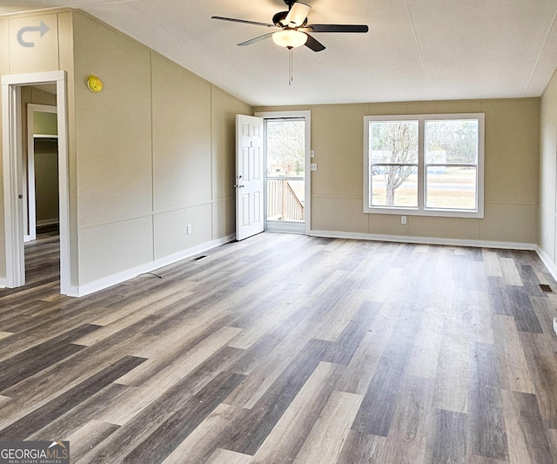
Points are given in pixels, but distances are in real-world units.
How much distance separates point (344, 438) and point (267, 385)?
2.23ft

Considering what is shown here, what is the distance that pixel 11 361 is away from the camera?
3.23 m

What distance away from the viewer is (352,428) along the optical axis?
8.00 feet

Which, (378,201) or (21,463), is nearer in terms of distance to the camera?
(21,463)

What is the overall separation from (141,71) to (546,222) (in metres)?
5.26

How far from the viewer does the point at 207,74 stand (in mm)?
6816

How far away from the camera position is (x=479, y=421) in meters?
2.49

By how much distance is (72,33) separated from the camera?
458 cm

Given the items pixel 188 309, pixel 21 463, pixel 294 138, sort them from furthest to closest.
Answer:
pixel 294 138, pixel 188 309, pixel 21 463

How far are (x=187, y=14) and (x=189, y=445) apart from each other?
13.1 ft

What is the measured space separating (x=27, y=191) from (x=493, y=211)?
714 cm

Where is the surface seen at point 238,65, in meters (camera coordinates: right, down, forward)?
(-0.52, -2.13, 6.53)

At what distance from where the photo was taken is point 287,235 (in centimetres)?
867

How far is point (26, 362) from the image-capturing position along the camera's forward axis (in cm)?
322

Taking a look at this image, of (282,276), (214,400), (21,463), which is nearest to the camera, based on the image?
(21,463)

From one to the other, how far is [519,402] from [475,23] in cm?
344

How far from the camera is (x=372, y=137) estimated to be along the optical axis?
27.0ft

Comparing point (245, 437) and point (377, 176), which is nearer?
point (245, 437)

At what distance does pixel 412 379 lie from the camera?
9.82 ft

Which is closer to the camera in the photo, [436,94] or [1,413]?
[1,413]

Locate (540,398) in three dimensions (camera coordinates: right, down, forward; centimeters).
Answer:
(141, 89, 273)

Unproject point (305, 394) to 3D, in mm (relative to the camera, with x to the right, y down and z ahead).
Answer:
(151, 895, 2801)

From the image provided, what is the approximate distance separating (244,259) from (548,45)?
13.5 feet
